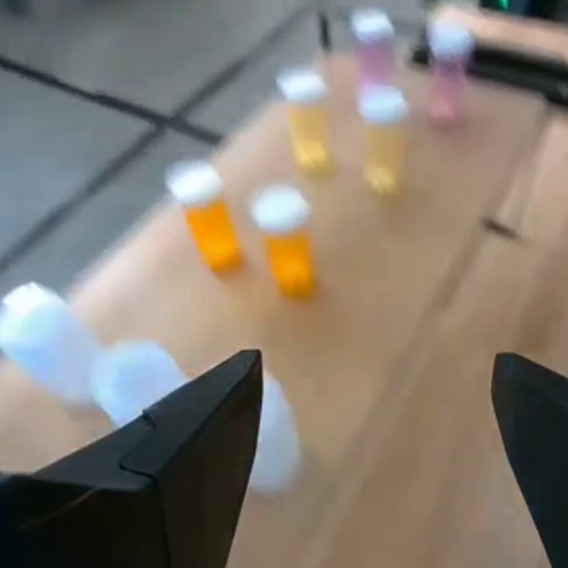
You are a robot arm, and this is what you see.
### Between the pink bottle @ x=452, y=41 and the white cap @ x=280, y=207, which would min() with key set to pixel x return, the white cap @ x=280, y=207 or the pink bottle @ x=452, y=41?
The white cap.

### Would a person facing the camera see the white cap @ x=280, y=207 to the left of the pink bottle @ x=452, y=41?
No.

